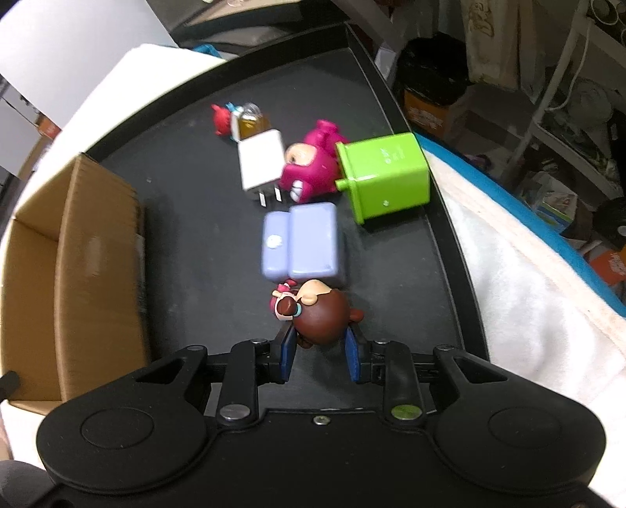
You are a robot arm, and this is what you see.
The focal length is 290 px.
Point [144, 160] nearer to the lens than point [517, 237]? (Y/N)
N
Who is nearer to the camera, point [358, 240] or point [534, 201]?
point [358, 240]
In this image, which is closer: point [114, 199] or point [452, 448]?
point [452, 448]
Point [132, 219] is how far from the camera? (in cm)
20.9
